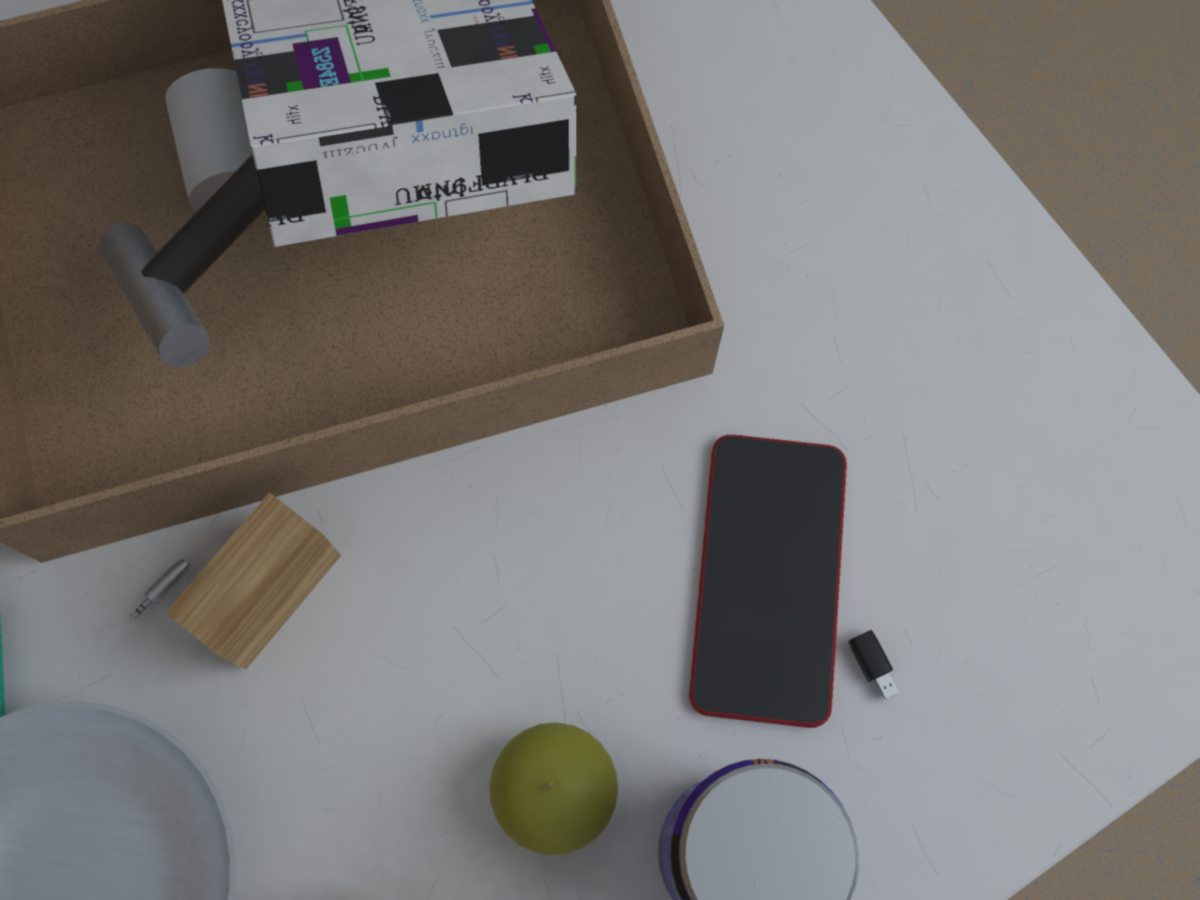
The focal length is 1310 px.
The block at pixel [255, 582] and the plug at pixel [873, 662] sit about 33.4 cm from each other.
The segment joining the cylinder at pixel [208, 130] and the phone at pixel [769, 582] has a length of 41.5 cm.
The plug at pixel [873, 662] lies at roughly 71.4 cm from the camera.
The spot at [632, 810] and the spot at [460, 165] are 35.0 cm apart.
